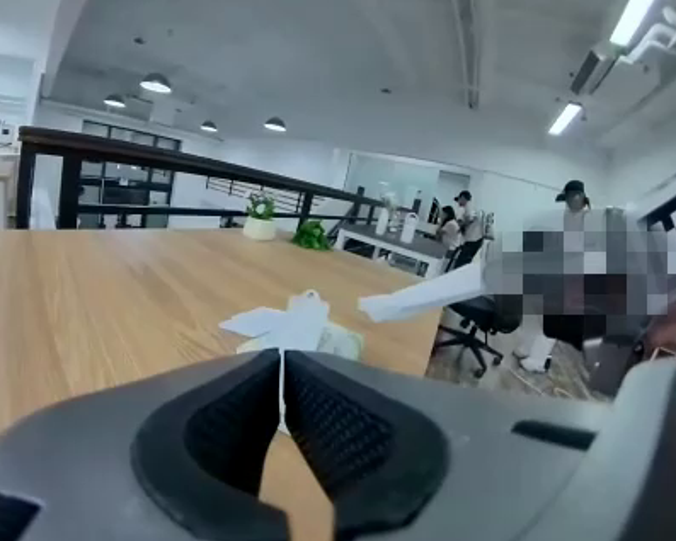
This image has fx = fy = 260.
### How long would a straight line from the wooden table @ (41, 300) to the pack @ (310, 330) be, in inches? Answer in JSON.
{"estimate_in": 15.0}

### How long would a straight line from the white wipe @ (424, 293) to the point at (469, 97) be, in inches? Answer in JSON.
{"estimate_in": 215.4}

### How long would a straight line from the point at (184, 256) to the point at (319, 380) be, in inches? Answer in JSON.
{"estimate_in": 23.2}

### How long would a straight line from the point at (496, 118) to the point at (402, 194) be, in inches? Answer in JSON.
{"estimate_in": 98.3}

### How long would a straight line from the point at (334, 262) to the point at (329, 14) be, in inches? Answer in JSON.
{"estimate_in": 150.9}

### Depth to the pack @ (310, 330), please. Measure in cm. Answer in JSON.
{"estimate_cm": 26.7}

